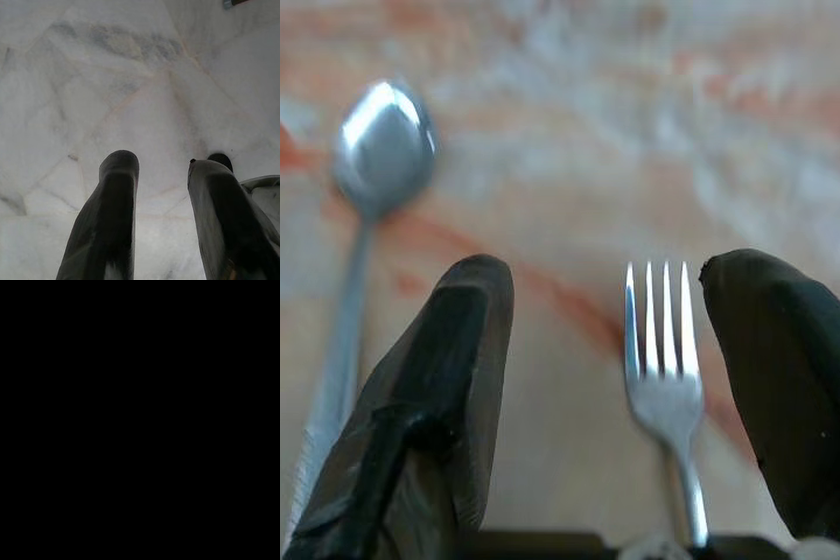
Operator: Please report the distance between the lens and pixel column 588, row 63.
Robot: 9.4 in
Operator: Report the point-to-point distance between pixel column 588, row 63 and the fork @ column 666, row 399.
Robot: 7.1 in
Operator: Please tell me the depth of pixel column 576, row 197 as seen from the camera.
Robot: 7.1 in
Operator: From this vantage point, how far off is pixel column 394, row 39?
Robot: 9.5 in
